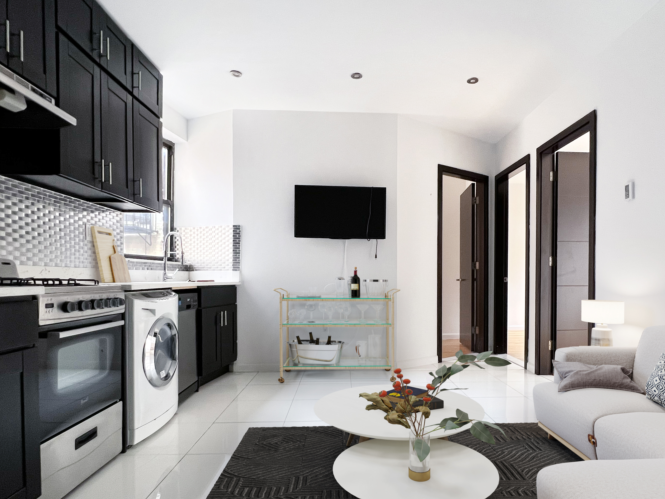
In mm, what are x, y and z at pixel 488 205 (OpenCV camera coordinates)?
(2093, -561, 5366)

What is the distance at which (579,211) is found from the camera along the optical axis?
4062 mm

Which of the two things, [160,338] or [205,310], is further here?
[205,310]

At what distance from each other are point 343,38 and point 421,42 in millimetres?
606

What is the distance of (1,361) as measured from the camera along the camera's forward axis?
5.15 ft

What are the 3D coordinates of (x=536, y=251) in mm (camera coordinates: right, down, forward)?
(2165, 32, 4179)

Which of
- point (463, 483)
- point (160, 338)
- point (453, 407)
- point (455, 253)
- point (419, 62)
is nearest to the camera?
point (463, 483)

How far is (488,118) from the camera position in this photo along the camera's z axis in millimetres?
4703

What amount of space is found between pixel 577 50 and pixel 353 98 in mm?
2051

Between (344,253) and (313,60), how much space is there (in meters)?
1.95

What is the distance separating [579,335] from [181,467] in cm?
390

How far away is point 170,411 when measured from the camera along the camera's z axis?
2932 mm

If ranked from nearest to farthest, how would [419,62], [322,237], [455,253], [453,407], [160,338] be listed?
[453,407] < [160,338] < [419,62] < [322,237] < [455,253]

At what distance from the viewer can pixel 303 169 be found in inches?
188

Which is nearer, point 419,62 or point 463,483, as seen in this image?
point 463,483

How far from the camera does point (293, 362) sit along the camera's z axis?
444 cm

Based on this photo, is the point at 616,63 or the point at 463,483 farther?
the point at 616,63

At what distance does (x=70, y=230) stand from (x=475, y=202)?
4.44 meters

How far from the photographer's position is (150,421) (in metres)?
2.67

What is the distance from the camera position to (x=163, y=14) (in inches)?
122

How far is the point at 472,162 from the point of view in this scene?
5.31 metres

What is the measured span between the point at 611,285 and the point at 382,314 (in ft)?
7.57

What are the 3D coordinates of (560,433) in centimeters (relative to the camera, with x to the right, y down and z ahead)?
(133, 107, 218)
